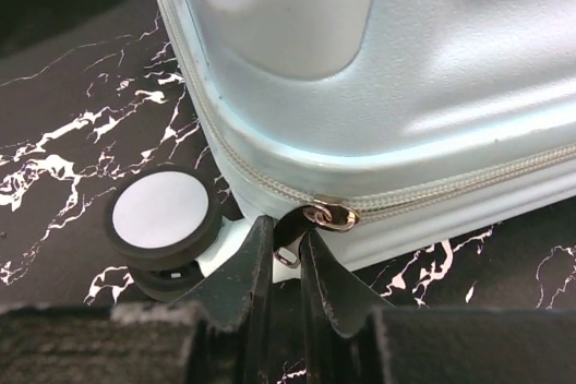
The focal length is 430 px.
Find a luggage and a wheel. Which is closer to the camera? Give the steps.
Luggage: pixel (426, 73), depth ≈ 8.9 cm
Wheel: pixel (164, 214), depth ≈ 20.0 cm
Compare the depths: 8.9 < 20.0
Closer to the camera: luggage
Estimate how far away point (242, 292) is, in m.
0.088
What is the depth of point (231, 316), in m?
0.074
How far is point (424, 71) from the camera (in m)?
0.088
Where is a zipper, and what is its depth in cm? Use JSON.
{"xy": [370, 208], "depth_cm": 12.9}
